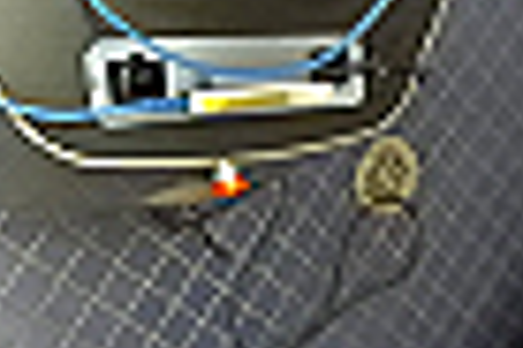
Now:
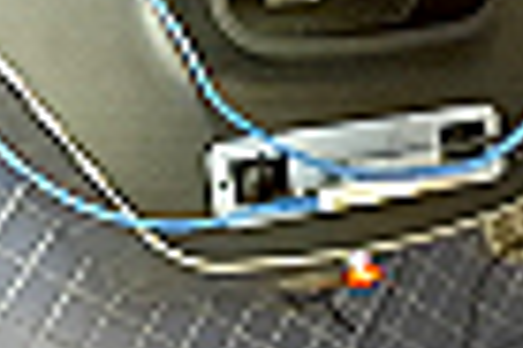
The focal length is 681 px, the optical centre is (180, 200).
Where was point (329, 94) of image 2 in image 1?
[208, 7]
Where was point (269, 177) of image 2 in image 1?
[146, 81]
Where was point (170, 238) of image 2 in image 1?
[41, 125]
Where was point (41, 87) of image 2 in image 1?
out of view
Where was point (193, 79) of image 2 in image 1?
out of view
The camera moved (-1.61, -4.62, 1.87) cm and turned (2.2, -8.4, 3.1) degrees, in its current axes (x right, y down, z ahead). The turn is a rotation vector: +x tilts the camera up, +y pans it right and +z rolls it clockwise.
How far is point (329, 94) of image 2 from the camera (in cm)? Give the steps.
Same point in image 1: (208, 7)
Lens distortion: small
Without the rotation = (208, 7) rotated by (-2.2, 8.4, -3.1) degrees = (299, 28)
Shift in y = 28 − 94 = -66 px
Pixels from centre = 28 − 200 = -172 px
Depth = (focal length × move down − pixels from centre × move ahead) ÷ shift = (681 × (-4.62) − (-172) × 1.87) ÷ (-66) = (-3146.22 − (-321.64)) ÷ (-66) = -2824.58 ÷ (-66) = 42.8 cm
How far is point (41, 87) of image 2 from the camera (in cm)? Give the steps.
Same point in image 1: out of view, so can't triangulate
Depth ≈ 37.2 cm
